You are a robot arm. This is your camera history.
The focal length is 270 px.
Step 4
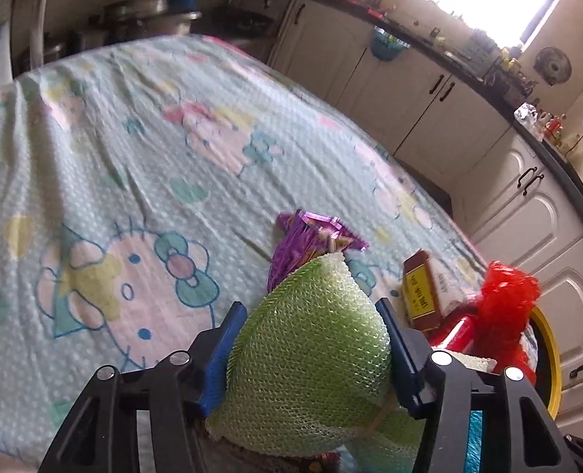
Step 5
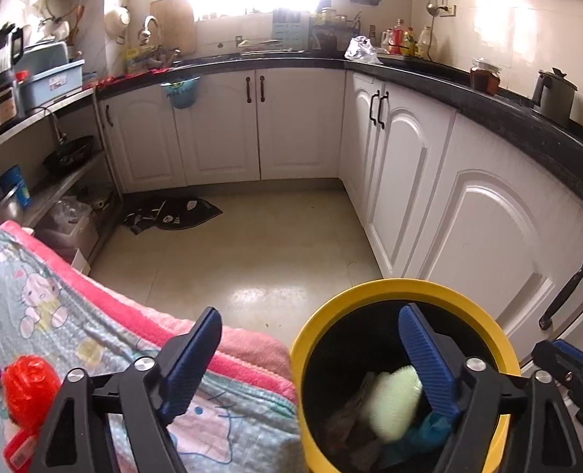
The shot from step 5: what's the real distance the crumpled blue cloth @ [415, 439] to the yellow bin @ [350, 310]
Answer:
23.8 cm
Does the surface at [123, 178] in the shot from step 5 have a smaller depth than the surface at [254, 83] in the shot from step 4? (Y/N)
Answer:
N
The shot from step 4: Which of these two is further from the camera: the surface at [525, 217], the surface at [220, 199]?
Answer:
the surface at [525, 217]
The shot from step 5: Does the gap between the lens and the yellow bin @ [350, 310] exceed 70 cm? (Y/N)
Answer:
N
